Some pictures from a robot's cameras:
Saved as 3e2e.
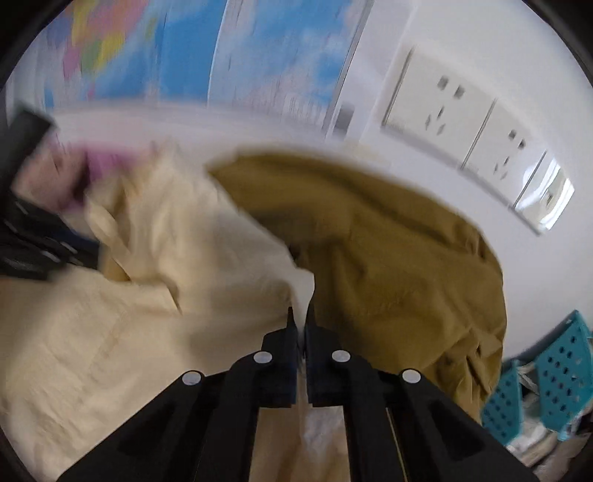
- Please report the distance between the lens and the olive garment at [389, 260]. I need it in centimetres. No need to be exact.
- 18 cm
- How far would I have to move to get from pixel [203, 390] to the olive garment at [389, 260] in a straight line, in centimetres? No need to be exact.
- 17 cm
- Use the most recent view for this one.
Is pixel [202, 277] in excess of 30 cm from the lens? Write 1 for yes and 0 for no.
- 0
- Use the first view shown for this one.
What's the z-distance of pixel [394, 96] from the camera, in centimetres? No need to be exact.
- 17 cm
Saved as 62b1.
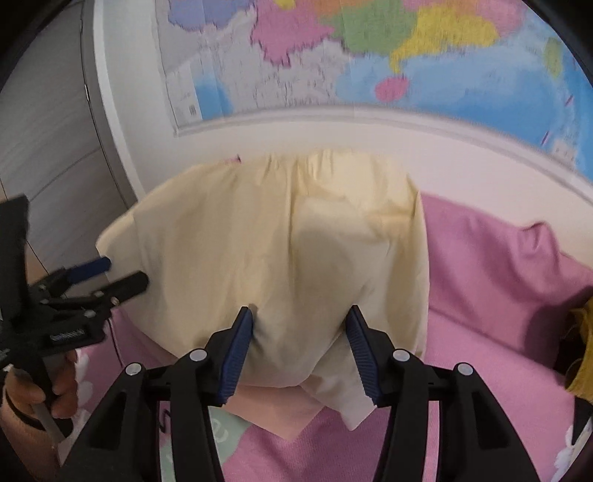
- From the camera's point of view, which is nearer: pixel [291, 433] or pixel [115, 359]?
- pixel [291, 433]
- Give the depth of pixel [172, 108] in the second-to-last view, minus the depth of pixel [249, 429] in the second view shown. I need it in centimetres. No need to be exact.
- 7 cm
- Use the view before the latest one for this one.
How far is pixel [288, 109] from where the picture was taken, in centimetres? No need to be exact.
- 20 cm
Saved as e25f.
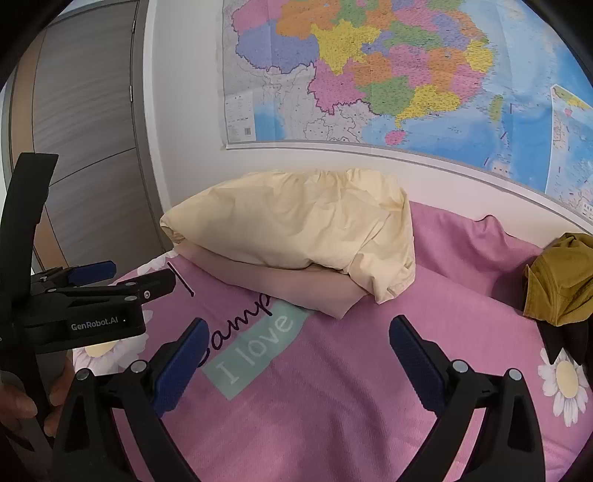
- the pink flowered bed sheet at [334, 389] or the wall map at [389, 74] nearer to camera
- the pink flowered bed sheet
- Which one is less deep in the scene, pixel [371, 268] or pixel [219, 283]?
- pixel [371, 268]
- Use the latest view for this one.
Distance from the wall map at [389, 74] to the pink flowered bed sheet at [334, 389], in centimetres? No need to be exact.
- 45 cm
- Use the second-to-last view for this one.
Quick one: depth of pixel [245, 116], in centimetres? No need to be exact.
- 31 cm
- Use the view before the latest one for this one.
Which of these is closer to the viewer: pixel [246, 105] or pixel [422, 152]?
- pixel [422, 152]
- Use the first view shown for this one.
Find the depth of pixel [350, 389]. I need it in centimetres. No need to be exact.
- 6 cm
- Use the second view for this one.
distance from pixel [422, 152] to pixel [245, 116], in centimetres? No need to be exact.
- 27 cm
